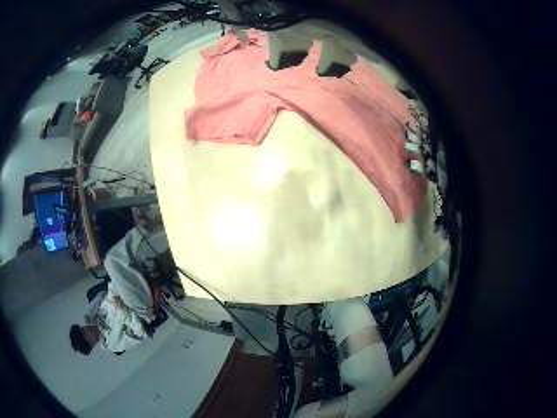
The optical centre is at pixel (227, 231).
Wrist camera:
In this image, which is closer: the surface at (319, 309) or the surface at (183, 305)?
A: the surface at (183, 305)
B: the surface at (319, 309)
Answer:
B: the surface at (319, 309)
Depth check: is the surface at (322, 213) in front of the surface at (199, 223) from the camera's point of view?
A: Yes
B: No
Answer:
A: Yes
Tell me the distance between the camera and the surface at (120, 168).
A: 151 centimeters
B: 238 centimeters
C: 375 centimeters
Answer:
A: 151 centimeters
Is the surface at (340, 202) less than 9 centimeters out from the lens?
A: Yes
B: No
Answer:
B: No
